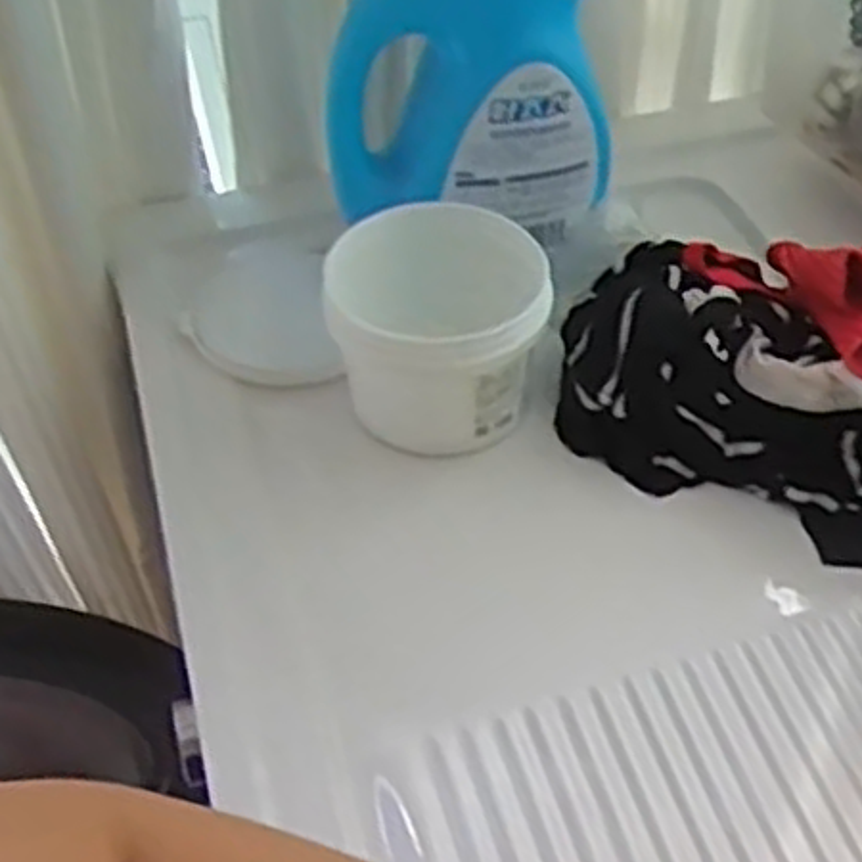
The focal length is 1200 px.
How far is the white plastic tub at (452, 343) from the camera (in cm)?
69.4
